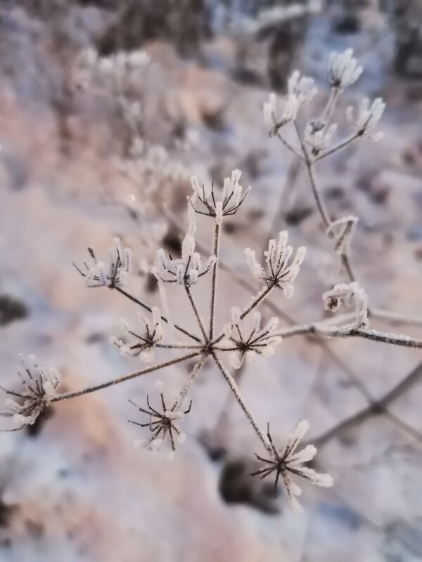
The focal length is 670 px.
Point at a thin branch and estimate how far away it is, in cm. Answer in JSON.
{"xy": [122, 378], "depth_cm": 14.5}
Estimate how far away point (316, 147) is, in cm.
17.8
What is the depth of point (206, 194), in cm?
15.4
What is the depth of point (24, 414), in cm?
15.1
